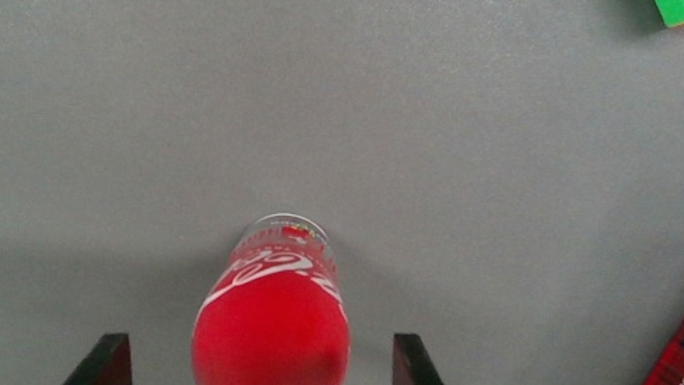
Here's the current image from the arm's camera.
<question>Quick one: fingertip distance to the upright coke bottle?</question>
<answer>Approximately 1 centimetre</answer>
